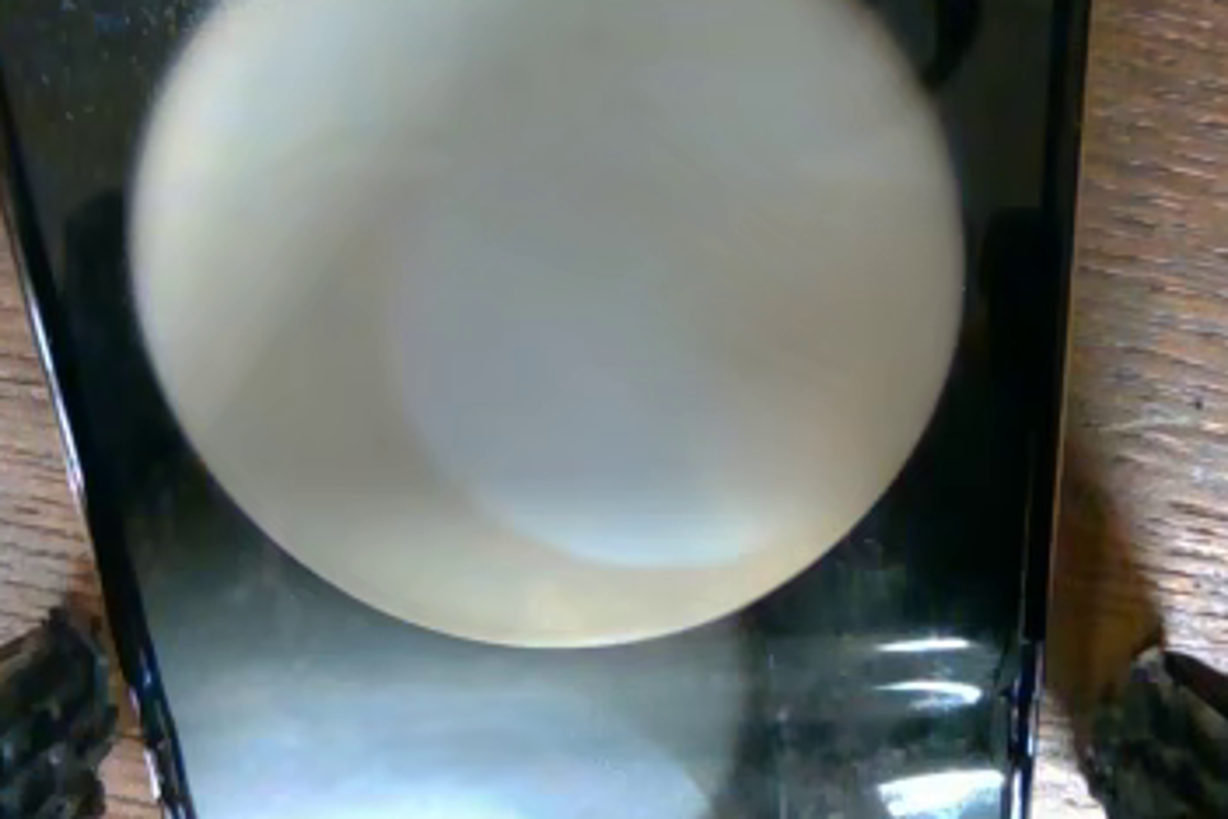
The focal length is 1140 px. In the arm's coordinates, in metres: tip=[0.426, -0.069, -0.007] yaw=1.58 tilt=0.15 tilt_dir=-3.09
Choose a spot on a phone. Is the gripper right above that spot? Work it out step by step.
Phone: at (753, 775)
Where the gripper would land: (617, 704)
Gap right in the picture ~ 0.012 m
Gap up in the picture ~ -0.008 m
Picture right, in the arm's axes = (cos(yaw), sin(yaw)) = (cos(1.58), sin(1.58)) = (-0.009, 1.000)
Picture up, in the arm's axes = (-sin(yaw), cos(yaw)) = (-1.000, -0.009)
Move = gap right * picture right + gap up * picture up = 0.012 * (-0.009, 1.000) + (-0.008) * (-1.000, -0.009) = (0.008, 0.012) m
Target = tip + move = (0.426, -0.069) + (0.008, 0.012) = (0.434, -0.057) m
Distance to move = sqrt(0.008**2 + 0.012**2) = 0.014 m
Lined up (within 0.02 m)? 0.014 < 0.02, so yes
